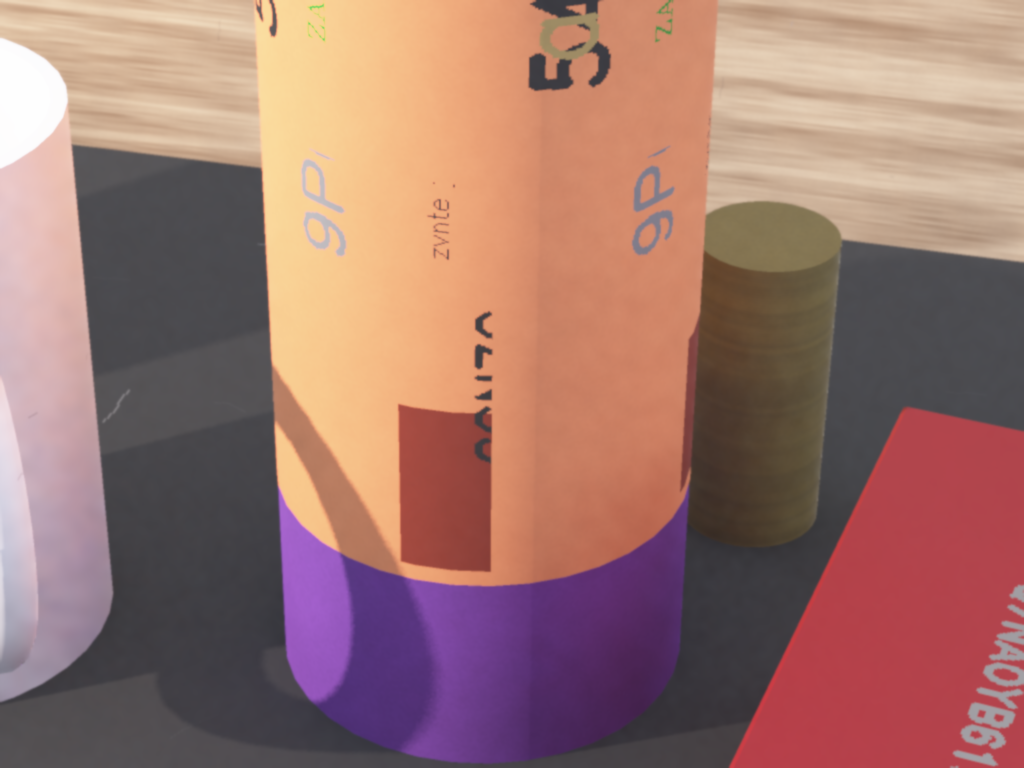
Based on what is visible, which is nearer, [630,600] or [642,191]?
[642,191]

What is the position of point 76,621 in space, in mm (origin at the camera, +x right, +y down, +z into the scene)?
(-82, 45, 473)

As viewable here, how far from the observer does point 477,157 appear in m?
0.387

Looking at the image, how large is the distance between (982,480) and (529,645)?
84mm

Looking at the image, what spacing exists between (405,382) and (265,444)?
5.24 inches

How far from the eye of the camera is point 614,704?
17.99 inches

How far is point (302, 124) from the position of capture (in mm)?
399

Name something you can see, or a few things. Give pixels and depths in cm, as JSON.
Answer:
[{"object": "cylinder", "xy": [762, 371], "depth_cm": 48.7}]

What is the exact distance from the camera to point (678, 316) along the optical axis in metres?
0.425

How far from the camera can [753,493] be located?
1.649 ft

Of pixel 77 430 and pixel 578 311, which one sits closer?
pixel 578 311

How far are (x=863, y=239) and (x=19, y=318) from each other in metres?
0.510

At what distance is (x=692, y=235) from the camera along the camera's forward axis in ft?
1.381

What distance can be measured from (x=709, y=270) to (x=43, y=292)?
128 millimetres

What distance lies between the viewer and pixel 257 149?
935 millimetres

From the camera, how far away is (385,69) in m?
0.383

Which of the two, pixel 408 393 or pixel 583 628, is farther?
pixel 583 628

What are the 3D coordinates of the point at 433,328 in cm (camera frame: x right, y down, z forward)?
(-1.3, -0.9, 40.5)
